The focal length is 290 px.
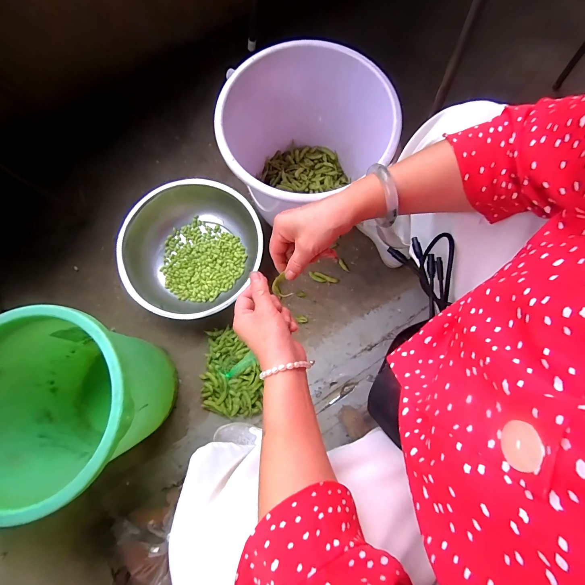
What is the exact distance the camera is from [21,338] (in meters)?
0.55

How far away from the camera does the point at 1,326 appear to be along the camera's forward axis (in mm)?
497

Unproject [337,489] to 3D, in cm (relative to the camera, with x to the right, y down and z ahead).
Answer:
(4.0, 17.7, 26.1)

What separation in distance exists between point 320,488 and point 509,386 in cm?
17.2

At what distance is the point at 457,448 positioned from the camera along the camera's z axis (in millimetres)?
188

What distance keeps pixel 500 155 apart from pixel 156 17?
1.04 m

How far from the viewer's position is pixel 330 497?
25.2 cm

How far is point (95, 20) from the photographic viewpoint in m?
0.77

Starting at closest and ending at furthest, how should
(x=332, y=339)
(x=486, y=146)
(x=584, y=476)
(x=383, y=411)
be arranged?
(x=584, y=476), (x=486, y=146), (x=383, y=411), (x=332, y=339)

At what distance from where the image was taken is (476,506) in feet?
0.54

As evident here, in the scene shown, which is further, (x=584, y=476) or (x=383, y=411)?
(x=383, y=411)

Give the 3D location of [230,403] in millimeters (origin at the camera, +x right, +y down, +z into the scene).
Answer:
(-155, 279, 730)

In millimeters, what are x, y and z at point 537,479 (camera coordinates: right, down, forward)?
(125, 95, 148)

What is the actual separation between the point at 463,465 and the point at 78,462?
74.6cm

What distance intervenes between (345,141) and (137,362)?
719mm

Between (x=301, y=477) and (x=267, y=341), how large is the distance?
0.12 m

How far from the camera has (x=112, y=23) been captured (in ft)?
2.61

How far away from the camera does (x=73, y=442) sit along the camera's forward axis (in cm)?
64.6

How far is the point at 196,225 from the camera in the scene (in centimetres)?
83.9

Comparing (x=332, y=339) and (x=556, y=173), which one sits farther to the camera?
(x=332, y=339)

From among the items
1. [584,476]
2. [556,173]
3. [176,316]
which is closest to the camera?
[584,476]

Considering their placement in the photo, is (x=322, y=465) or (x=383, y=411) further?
(x=383, y=411)

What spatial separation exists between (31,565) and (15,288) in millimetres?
604
